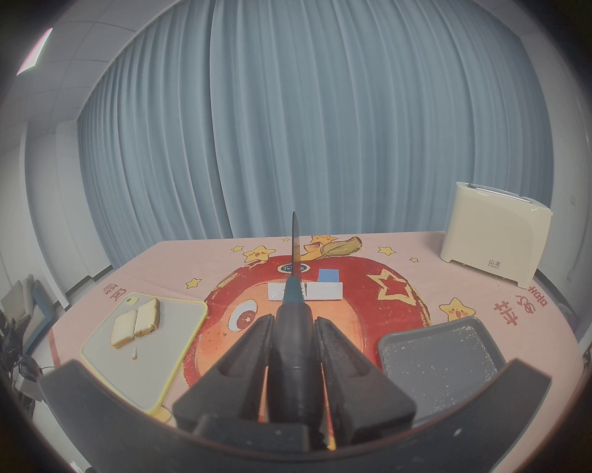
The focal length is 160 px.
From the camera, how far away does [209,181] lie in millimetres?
925

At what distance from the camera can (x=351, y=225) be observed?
925mm

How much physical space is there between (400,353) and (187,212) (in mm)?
1391

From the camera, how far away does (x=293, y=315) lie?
74mm

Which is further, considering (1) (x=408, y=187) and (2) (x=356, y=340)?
(1) (x=408, y=187)

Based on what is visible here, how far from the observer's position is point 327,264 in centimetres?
32.8

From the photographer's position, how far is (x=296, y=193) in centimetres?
90.4

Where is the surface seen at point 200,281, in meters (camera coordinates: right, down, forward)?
(-0.206, 0.097, 0.312)

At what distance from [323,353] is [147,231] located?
193.6 centimetres

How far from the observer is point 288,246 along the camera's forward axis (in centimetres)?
42.8

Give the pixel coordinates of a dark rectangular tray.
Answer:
[441, 363]

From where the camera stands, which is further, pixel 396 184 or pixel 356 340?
pixel 396 184

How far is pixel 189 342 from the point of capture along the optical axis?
0.174 metres

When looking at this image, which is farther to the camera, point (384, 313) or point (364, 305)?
point (364, 305)

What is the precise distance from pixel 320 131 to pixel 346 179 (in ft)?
0.954

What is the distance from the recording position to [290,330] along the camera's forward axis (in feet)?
0.221

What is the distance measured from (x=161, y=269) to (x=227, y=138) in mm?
821

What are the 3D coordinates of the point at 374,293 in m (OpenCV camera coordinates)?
(0.128, 0.092, 0.235)
